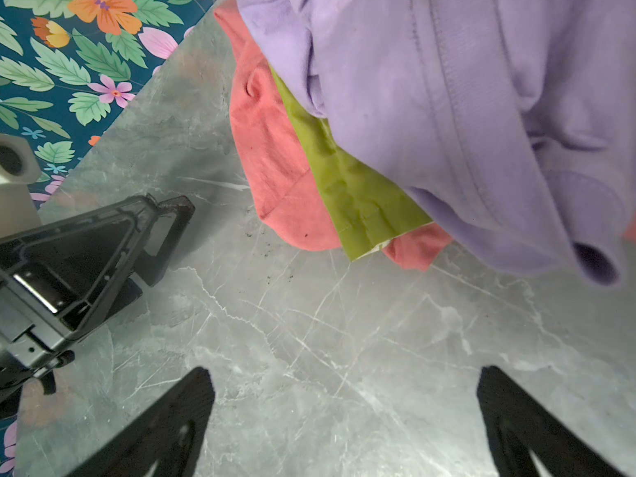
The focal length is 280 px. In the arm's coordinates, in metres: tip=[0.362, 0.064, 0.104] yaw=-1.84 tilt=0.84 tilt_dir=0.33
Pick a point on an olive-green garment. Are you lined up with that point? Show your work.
Olive-green garment: at (373, 211)
Spot straight below the gripper: (419, 336)
Gap right in the picture ≈ -0.010 m
Gap up in the picture ≈ 0.066 m
Picture right, in the arm's axes = (cos(yaw), sin(yaw)) = (cos(-1.84), sin(-1.84)) = (-0.266, -0.964)
Picture up, in the arm's axes = (-sin(yaw), cos(yaw)) = (0.964, -0.266)
Move = gap right * picture right + gap up * picture up = -0.010 * (-0.266, -0.964) + 0.066 * (0.964, -0.266) = (0.066, -0.008) m
Goal = tip + move = (0.362, 0.064) + (0.066, -0.008) = (0.428, 0.056) m
Length of the move = sqrt(0.066^2 + (-0.008)^2) = 0.066 m
Lined up (within 0.02 m)? 0.066 >= 0.02, so no
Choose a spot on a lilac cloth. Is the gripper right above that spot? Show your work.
Lilac cloth: at (526, 101)
Spot straight below the gripper: (419, 336)
Gap right in the picture ≈ 0.062 m
Gap up in the picture ≈ 0.084 m
Picture right, in the arm's axes = (cos(yaw), sin(yaw)) = (cos(-1.84), sin(-1.84)) = (-0.266, -0.964)
Picture up, in the arm's axes = (-sin(yaw), cos(yaw)) = (0.964, -0.266)
Move = gap right * picture right + gap up * picture up = 0.062 * (-0.266, -0.964) + 0.084 * (0.964, -0.266) = (0.064, -0.082) m
Goal = tip + move = (0.362, 0.064) + (0.064, -0.082) = (0.426, -0.018) m
Length of the move = sqrt(0.064^2 + (-0.082)^2) = 0.104 m
Lined up (within 0.02 m)? 0.104 >= 0.02, so no
